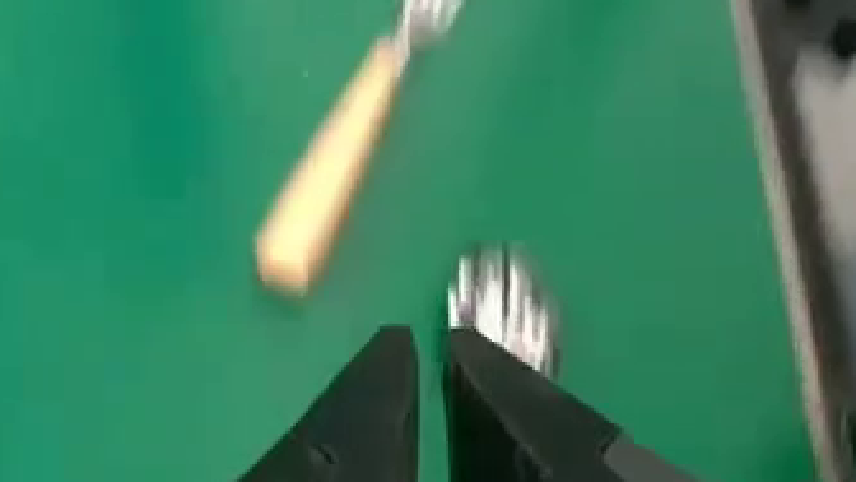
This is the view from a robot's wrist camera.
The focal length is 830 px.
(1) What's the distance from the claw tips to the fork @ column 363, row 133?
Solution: 22.7 cm.
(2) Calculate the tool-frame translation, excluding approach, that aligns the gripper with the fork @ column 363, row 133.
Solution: 0.8 cm to the left, 2.6 cm down.
